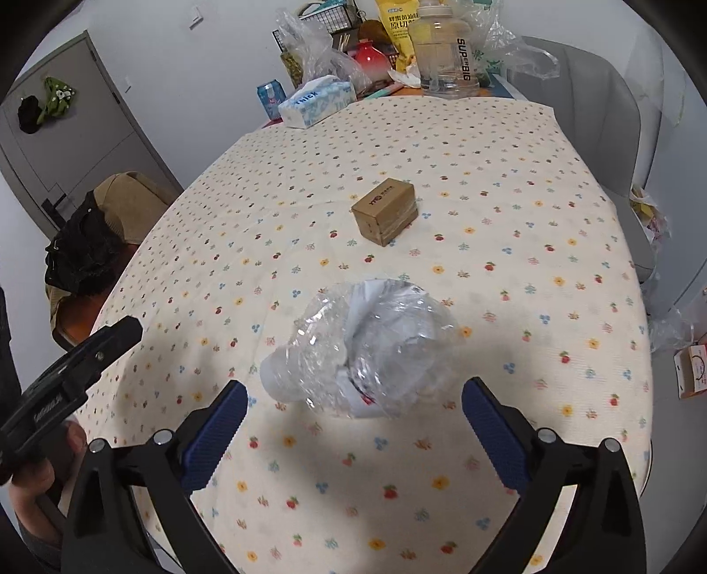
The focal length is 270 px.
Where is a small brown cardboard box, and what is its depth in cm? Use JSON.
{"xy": [385, 217], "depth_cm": 19.0}
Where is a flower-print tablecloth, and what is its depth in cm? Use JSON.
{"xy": [508, 247], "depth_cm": 17.5}
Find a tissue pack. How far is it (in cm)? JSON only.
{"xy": [316, 106], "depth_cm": 41.6}
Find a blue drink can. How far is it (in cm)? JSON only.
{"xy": [271, 95], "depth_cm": 51.5}
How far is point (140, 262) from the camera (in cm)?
34.8
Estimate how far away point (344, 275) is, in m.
0.204
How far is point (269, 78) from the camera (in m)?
0.780
